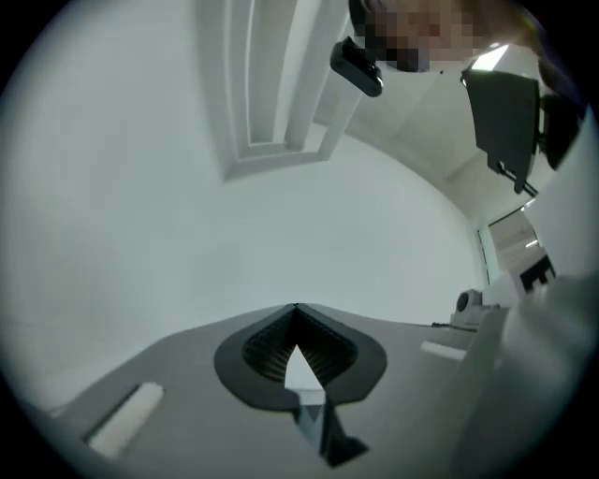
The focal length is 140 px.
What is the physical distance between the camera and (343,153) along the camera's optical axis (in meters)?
0.953

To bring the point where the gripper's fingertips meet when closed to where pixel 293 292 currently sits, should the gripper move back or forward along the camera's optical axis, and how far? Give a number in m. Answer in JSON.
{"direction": "forward", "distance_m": 0.431}

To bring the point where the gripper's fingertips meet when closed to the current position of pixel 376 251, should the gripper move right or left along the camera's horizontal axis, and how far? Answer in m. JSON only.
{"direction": "right", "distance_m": 0.402}

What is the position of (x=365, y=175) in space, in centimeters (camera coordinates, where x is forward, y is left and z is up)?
(90.8, -47.1, 44.7)

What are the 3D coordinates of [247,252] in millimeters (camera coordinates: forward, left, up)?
(560, 212, -58)

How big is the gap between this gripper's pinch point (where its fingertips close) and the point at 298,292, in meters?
0.465

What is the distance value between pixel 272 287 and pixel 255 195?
1.453ft

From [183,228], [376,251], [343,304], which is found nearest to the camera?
[183,228]

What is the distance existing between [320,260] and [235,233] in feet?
1.271

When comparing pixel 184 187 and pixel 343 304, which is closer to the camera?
pixel 184 187

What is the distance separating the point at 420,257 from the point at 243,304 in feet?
3.426

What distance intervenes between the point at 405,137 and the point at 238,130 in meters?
2.316

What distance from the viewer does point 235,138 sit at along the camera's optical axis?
61.1 centimetres

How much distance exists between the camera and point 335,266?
0.618 meters

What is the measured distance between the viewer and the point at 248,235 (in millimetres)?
585

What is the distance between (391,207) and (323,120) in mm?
1038

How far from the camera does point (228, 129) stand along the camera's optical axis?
20.33 inches

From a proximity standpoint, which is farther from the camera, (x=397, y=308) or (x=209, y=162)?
(x=397, y=308)

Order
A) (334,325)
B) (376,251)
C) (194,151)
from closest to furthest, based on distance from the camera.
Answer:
(334,325)
(194,151)
(376,251)

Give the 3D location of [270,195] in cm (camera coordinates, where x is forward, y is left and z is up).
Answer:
(67.8, 14.5, 20.9)

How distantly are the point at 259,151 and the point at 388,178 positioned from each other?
3.228 ft

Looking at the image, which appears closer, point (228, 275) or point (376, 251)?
point (228, 275)

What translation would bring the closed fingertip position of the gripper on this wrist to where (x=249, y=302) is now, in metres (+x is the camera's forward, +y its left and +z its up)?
(0.382, 0.196, -0.192)

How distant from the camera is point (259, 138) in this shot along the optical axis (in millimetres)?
816

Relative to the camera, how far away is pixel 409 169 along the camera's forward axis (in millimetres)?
1159

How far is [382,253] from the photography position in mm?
697

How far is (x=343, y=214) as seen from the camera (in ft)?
2.398
